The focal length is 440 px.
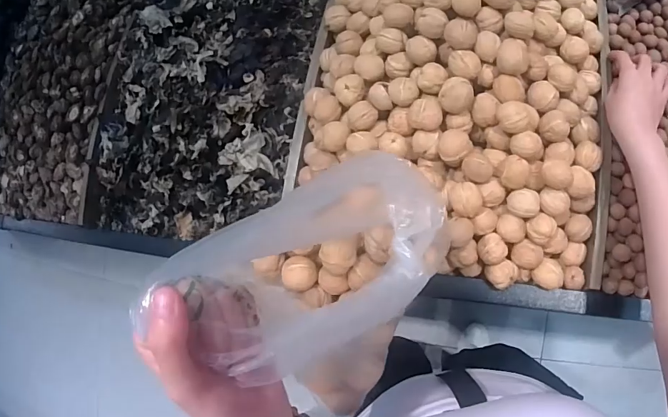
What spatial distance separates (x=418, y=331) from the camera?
1.310 metres

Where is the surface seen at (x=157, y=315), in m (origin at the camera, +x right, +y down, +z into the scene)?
(-0.083, 0.046, 0.186)

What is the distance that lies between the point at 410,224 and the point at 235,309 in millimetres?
181

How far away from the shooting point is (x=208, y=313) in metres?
0.205

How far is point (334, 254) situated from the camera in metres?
0.398

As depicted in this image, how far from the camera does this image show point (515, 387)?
1.373 ft

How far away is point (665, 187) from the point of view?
1.133 feet

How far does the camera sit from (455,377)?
0.443 m

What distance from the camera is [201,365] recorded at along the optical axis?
7.87 inches

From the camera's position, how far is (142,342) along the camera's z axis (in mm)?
193

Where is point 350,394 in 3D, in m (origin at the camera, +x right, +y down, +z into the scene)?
(0.012, 0.172, 0.384)

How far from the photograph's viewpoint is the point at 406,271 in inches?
12.76

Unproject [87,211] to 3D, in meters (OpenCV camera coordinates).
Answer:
(-0.452, -0.007, 0.712)

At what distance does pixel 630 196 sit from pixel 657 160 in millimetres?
86
